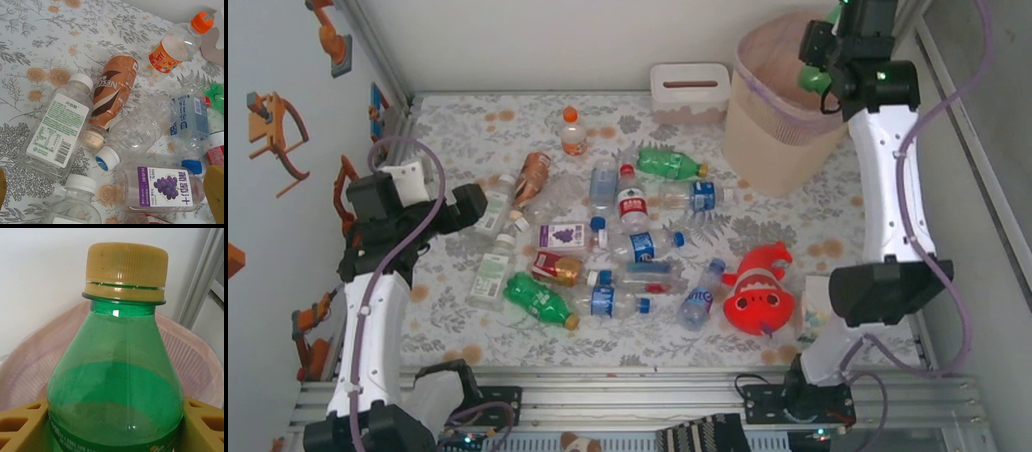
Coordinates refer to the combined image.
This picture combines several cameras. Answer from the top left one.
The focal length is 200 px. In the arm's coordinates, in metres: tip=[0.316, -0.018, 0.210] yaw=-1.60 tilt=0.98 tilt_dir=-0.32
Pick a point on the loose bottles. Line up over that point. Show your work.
Loose bottles: pixel (90, 108)
Spot straight below the gripper: (45, 194)
Error right in the image ~ 0.046 m
Error up in the image ~ 0.117 m
Image right, in the arm's axes = (cos(yaw), sin(yaw)) = (cos(-1.60), sin(-1.60)) = (-0.029, -1.000)
Image up, in the arm's axes = (-sin(yaw), cos(yaw)) = (1.000, -0.029)
Move = error right * image right + error up * image up = 0.046 * (-0.029, -1.000) + 0.117 * (1.000, -0.029) = (0.116, -0.049) m
Goal = tip + move = (0.316, -0.018) + (0.116, -0.049) = (0.432, -0.067) m
Length of the move = sqrt(0.116**2 + (-0.049)**2) = 0.126 m
Already lined up (within 0.02 m)? 0.126 >= 0.02, so no
